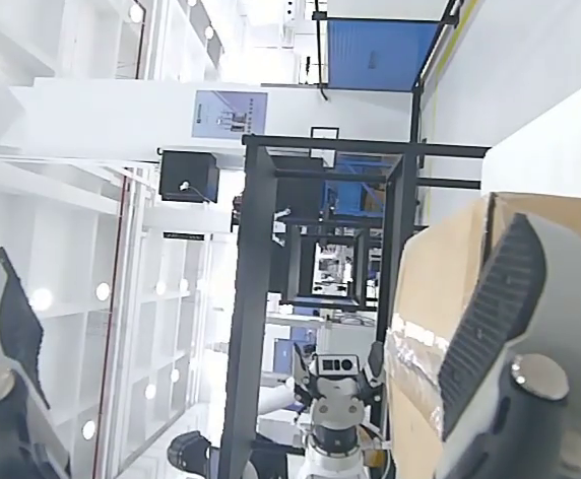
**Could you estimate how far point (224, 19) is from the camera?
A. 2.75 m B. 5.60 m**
B. 5.60 m

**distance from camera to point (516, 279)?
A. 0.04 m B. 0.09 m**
B. 0.09 m

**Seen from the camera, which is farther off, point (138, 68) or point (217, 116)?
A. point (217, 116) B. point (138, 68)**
B. point (138, 68)

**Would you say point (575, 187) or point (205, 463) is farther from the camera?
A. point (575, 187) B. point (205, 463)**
B. point (205, 463)

